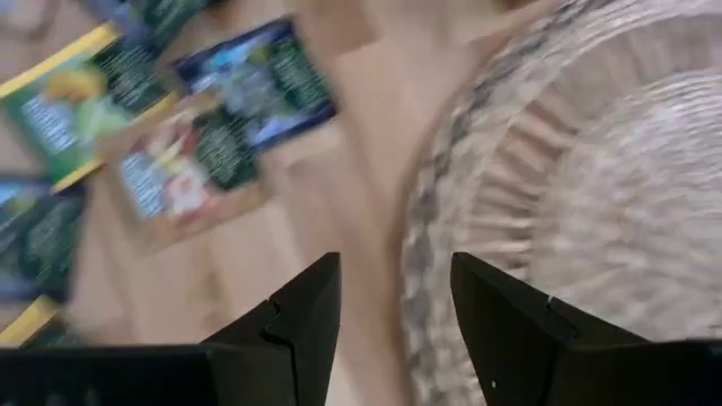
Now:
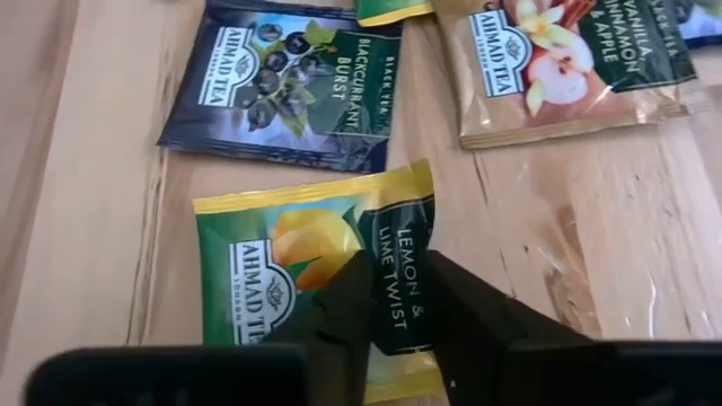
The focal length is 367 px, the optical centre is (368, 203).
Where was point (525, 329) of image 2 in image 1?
on the gripper
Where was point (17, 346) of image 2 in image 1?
out of view
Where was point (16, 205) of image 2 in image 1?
out of view
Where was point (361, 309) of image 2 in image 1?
on the gripper
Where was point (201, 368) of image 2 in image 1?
on the gripper
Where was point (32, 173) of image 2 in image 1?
out of view
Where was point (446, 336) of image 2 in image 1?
on the gripper
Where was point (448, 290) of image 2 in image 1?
on the gripper
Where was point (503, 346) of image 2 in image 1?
on the gripper
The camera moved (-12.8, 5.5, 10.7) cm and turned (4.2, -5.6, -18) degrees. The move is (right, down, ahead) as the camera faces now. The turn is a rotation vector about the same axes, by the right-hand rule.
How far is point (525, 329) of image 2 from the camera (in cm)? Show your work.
Same point in image 1: it moves with the camera, so can't triangulate
Estimated depth ≈ 6.1 cm
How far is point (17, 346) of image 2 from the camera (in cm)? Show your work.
Same point in image 1: out of view, so can't triangulate
Estimated depth ≈ 11.1 cm
